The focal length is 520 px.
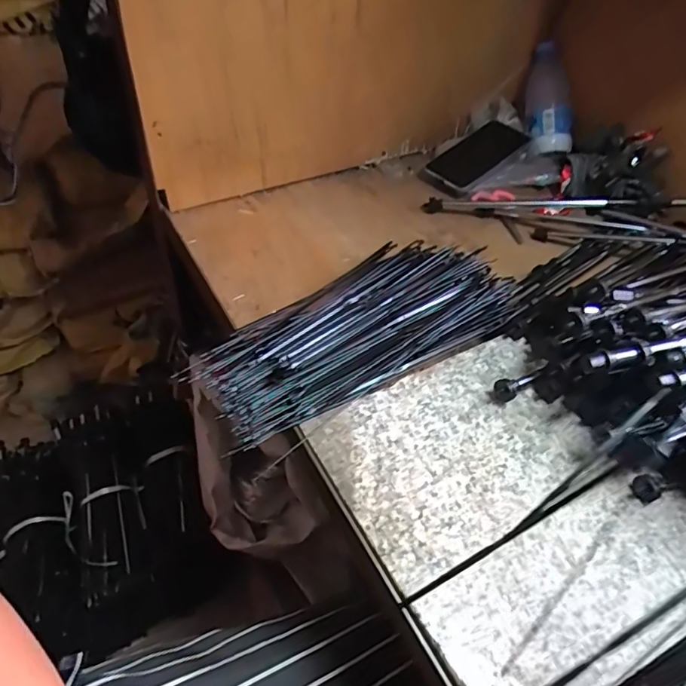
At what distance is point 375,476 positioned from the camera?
0.401 m

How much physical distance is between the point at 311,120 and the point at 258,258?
0.736 ft

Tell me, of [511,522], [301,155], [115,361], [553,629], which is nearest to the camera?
[553,629]

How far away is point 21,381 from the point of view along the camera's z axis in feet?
4.317

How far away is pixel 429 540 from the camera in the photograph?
1.216 feet

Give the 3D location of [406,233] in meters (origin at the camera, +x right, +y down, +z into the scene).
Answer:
(0.079, -0.137, 0.653)

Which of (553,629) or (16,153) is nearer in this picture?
(553,629)

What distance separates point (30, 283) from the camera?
1.097 meters

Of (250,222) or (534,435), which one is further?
(250,222)

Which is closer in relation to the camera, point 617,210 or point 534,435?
point 534,435

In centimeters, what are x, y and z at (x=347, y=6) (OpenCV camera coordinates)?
(0.5, -37.2, 58.0)

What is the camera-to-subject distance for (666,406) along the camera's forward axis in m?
0.391

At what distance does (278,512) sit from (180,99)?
0.639 metres

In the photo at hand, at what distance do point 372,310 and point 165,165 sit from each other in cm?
32.1

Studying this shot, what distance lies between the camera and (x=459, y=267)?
55.1cm

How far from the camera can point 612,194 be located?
2.196 ft

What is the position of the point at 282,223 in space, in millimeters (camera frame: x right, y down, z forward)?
(-76, -150, 657)

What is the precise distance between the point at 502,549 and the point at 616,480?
0.119 m

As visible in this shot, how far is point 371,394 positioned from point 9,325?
1.092 m

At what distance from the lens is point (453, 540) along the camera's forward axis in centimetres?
37.1

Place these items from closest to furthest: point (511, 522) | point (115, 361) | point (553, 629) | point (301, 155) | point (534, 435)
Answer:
point (553, 629) → point (511, 522) → point (534, 435) → point (301, 155) → point (115, 361)

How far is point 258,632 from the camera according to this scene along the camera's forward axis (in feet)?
1.531

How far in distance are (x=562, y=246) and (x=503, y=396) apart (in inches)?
11.27
